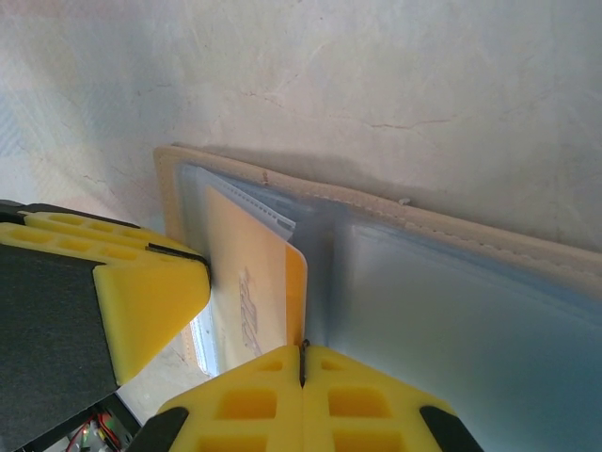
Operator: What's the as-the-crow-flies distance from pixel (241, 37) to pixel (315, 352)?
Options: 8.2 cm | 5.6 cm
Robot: 8.2 cm
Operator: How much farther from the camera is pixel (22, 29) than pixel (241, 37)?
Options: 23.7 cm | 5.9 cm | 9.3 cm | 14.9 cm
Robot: 9.3 cm
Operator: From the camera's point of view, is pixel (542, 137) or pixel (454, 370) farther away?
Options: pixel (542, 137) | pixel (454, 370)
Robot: pixel (454, 370)
